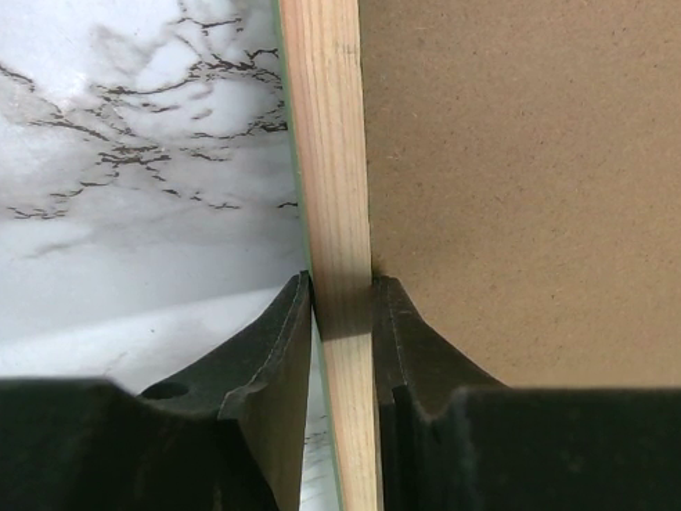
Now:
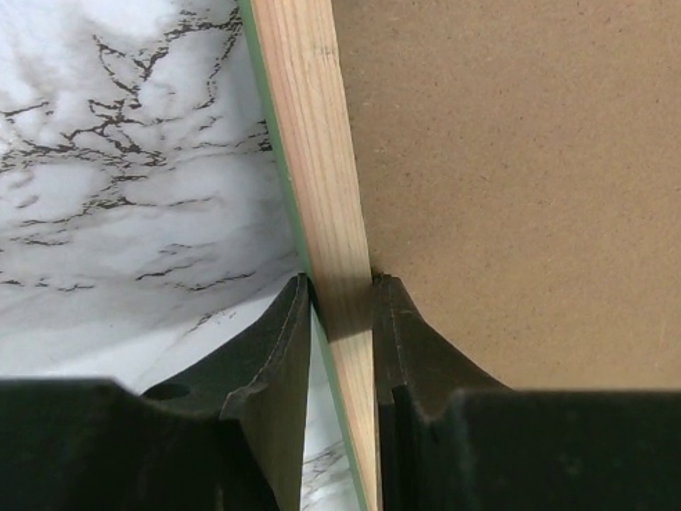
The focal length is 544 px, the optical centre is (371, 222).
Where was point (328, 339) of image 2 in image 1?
moved
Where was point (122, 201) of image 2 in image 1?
[283, 126]
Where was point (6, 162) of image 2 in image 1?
[192, 73]
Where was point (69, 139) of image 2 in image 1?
[251, 58]
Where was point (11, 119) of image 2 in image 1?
[206, 31]
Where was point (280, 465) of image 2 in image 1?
on the gripper
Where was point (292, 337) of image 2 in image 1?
on the gripper
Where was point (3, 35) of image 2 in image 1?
out of view
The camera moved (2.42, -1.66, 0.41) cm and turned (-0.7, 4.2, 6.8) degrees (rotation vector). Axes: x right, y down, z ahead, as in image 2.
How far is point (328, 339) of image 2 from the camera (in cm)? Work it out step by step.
Same point in image 1: it moved, so can't triangulate
Depth ≈ 15.2 cm
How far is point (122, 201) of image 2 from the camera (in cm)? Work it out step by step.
Same point in image 1: (283, 126)
Lens distortion: small
With the camera's turn undone = (283, 126) rotated by (0.7, -4.2, -6.8) degrees = (230, 131)
Parallax in x = 230 − 122 = 108 px
Pixels from centre = 230 − 371 = -141 px
Depth = (focal length × move right − pixels from centre × move ahead) / parallax = (544 × 2.42 − (-141) × 0.41) / 108 = (1316.48 − (-57.81)) / 108 = 1374.29 / 108 = 12.7 cm
